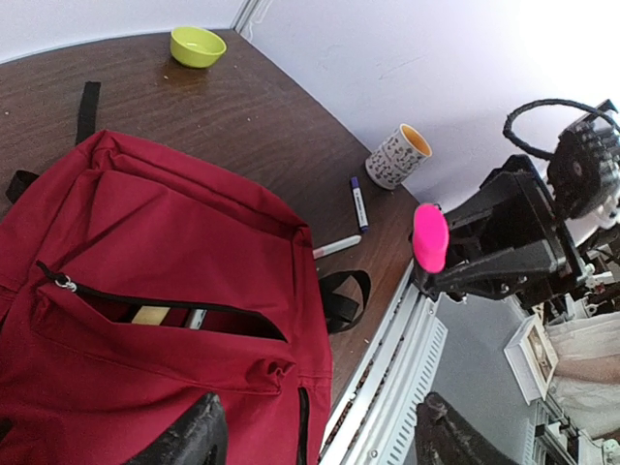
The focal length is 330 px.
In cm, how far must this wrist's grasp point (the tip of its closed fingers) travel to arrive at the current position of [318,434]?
22.1

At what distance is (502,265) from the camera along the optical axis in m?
0.169

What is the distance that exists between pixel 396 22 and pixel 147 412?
802 millimetres

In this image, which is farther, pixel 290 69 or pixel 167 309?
pixel 290 69

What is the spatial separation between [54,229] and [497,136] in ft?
2.621

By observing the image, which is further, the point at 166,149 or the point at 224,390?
the point at 166,149

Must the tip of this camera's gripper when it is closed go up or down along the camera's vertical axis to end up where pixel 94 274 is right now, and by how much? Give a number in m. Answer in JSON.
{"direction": "up", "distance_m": 0.027}

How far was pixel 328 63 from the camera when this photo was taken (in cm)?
73.0

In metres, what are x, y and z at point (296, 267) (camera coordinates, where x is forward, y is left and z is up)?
(0.373, 0.025, -0.029)

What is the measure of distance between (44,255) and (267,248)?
23.2 cm

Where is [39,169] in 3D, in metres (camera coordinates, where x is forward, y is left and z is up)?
(0.279, 0.328, 0.086)

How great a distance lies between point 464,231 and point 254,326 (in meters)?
0.186

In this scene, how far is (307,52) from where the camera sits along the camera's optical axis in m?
0.740

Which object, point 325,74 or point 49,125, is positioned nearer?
point 49,125

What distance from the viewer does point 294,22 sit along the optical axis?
70.8 cm

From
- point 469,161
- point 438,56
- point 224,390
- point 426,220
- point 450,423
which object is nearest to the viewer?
point 450,423

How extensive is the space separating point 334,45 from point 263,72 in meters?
0.190

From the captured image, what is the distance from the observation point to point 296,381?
0.299 metres

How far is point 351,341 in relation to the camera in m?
0.415

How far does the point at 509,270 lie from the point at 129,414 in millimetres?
274

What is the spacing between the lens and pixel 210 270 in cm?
29.0

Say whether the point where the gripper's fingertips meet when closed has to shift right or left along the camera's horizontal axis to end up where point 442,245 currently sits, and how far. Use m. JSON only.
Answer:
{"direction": "right", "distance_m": 0.056}

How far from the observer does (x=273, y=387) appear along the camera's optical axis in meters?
0.258

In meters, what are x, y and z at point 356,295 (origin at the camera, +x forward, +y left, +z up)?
(0.447, -0.053, -0.074)

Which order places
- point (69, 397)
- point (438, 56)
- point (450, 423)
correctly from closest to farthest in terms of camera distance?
point (450, 423) < point (69, 397) < point (438, 56)

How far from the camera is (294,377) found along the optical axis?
295 mm

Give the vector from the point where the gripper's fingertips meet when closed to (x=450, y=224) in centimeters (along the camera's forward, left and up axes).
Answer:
(9.3, -7.9, 6.4)
